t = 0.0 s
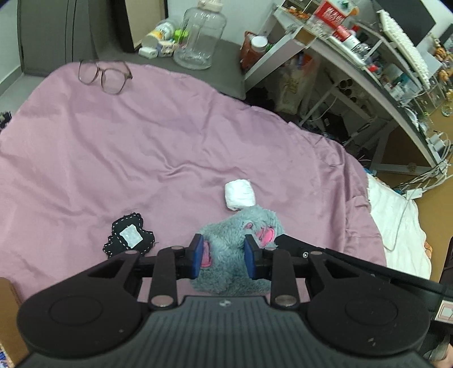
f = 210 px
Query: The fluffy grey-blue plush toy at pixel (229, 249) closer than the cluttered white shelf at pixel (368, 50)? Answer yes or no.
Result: Yes.
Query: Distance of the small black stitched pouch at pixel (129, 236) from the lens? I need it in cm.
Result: Approx. 23.4 centimeters.
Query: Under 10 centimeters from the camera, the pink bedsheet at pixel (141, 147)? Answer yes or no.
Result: No.
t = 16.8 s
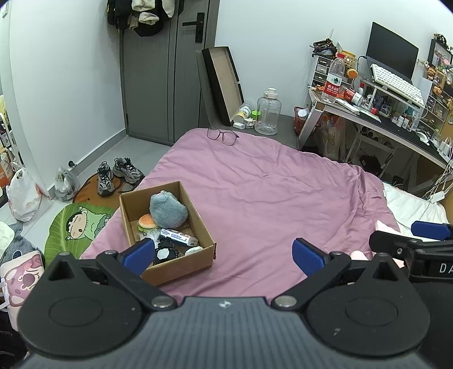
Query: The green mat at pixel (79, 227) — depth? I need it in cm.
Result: Approx. 96.6 centimeters.
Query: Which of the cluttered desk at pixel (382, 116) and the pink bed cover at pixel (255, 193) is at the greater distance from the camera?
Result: The cluttered desk.
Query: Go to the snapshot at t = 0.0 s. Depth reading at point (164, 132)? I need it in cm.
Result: Approx. 33.7 centimeters.
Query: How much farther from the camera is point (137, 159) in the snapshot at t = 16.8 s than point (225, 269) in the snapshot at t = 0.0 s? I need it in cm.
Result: 136.7 centimeters.
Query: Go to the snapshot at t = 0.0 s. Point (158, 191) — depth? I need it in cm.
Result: Approx. 29.0 centimeters.
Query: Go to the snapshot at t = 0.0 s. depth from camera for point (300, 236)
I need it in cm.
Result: Approx. 33.9 centimeters.
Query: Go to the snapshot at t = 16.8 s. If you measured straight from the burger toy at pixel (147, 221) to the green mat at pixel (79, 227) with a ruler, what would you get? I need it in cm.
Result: Approx. 81.8 centimeters.
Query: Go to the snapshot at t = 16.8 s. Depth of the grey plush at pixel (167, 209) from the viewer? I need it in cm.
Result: Approx. 45.6 centimeters.
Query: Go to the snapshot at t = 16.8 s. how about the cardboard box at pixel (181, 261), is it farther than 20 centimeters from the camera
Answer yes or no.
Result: Yes.
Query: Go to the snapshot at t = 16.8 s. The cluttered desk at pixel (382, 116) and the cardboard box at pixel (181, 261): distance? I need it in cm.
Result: Approx. 115.3 centimeters.
